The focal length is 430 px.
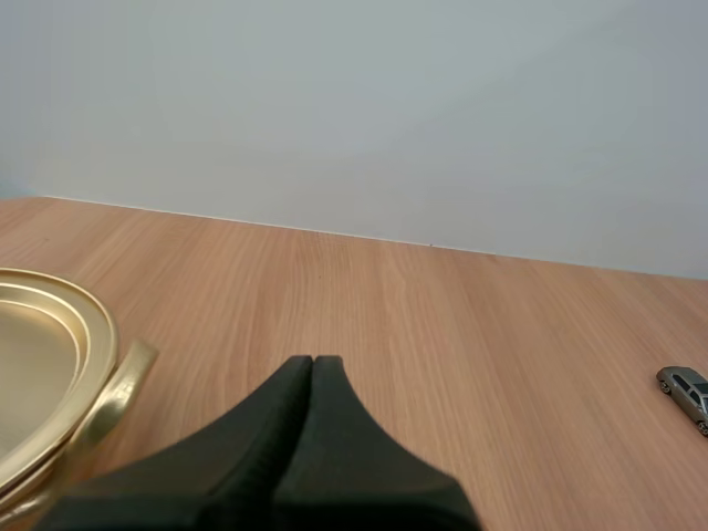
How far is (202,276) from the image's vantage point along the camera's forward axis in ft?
1.280

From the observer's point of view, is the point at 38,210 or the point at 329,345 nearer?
the point at 329,345

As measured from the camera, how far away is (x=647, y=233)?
51.0cm

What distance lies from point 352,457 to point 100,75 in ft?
1.534

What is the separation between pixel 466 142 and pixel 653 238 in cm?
26.9

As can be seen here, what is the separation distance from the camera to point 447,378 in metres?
0.325

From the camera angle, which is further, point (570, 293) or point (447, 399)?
point (570, 293)

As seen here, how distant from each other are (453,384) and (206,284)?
22.5 centimetres

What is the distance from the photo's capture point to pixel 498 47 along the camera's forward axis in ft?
1.309

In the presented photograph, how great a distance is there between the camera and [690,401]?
1.063ft

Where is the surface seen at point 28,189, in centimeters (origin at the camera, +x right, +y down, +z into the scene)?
(-36.4, -8.2, 46.5)

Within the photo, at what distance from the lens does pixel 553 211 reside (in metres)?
0.492

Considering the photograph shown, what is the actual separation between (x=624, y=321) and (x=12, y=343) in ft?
1.620

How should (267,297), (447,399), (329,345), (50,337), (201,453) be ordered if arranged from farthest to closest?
1. (267,297)
2. (329,345)
3. (447,399)
4. (50,337)
5. (201,453)

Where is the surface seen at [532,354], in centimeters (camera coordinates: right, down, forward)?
(14.5, 7.7, 36.4)

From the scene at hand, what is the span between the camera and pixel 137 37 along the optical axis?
386 millimetres

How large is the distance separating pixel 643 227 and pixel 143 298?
54.0cm

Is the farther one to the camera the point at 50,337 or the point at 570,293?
the point at 570,293

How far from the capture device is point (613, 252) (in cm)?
52.2

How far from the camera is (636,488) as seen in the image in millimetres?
266

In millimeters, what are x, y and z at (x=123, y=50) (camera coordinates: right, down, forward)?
(-220, -197, 392)

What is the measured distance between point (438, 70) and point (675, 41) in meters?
0.223

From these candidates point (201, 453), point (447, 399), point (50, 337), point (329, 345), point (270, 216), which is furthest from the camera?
point (270, 216)
